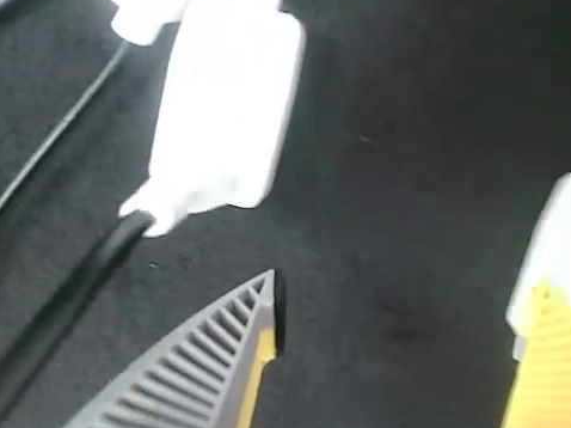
Need depth of point (x=349, y=250) from the camera.
(A) 113 millimeters (B) 159 millimeters
Answer: B
Measure how far point (x=146, y=139) and point (x=142, y=105) are from each other.
Answer: 9 millimeters
Point (x=540, y=122) from point (x=94, y=111), distance?
(A) 515 millimeters (B) 123 millimeters (C) 198 millimeters (D) 320 millimeters
Answer: B
